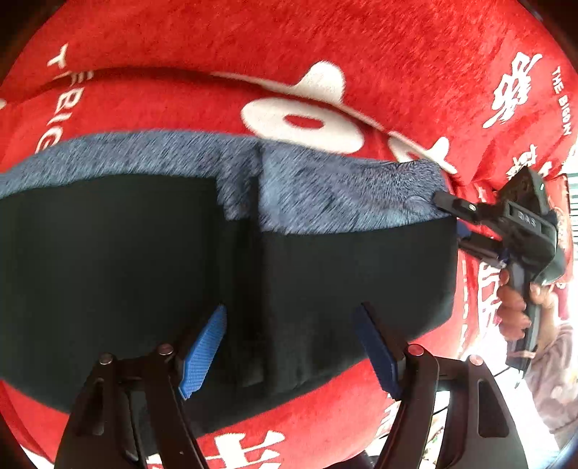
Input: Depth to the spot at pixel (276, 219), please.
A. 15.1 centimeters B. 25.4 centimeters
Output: A
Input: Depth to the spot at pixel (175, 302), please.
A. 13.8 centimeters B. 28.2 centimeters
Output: A
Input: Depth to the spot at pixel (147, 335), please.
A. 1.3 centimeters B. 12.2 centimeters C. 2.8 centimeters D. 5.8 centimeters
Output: B
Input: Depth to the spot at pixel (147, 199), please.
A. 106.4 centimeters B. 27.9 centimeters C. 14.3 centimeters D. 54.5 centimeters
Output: C
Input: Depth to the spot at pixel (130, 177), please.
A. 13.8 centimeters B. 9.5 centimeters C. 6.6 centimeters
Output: A
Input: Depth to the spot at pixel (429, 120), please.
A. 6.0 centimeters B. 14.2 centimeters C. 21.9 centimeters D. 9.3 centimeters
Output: C
